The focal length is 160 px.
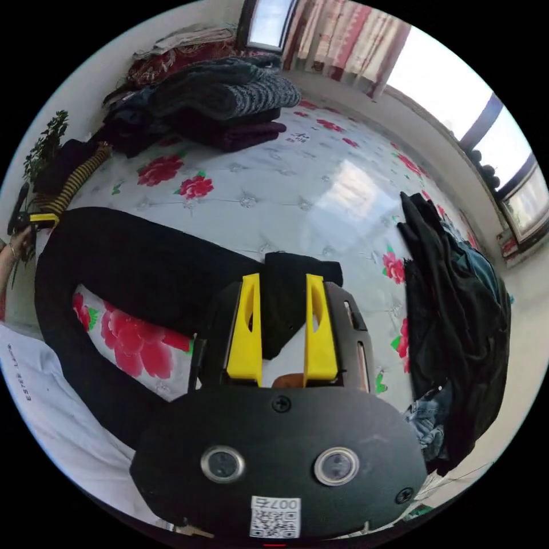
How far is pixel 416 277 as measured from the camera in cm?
42.4

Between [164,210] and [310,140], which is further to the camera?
[310,140]

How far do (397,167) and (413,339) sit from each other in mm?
1128

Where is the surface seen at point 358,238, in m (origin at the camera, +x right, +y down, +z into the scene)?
(0.255, -0.131, 0.443)

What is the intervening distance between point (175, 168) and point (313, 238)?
1.853 ft

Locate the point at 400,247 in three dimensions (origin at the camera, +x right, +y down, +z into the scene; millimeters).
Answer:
(450, -124, 470)

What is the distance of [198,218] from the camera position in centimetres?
38.8

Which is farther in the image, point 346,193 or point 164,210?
point 346,193

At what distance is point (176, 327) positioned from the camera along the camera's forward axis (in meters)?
0.295

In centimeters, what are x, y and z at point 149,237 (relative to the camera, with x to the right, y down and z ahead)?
(-33.3, -11.6, 33.6)

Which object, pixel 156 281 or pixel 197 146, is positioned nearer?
pixel 156 281

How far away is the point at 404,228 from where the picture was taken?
1.613ft

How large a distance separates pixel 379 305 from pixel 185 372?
0.503m

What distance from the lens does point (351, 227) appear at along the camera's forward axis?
0.452 meters

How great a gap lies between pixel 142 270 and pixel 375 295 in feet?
1.998

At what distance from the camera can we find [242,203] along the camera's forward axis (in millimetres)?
422

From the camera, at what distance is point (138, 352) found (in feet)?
0.865

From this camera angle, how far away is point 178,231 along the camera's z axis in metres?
0.358

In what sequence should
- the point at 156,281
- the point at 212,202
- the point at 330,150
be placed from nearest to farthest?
1. the point at 156,281
2. the point at 212,202
3. the point at 330,150

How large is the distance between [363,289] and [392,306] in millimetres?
118

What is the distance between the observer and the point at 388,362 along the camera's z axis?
0.338 metres

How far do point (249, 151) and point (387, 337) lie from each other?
0.799 m

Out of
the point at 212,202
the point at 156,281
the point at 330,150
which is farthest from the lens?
the point at 330,150
